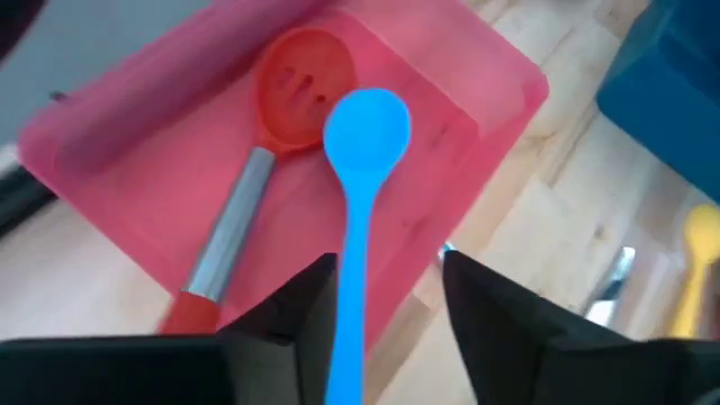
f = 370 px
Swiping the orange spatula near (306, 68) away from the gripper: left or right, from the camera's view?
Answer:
left
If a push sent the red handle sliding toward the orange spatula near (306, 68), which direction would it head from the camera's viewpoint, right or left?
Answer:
right
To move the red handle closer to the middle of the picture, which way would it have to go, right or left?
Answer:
right
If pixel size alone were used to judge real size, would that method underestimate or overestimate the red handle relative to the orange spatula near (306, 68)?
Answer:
overestimate
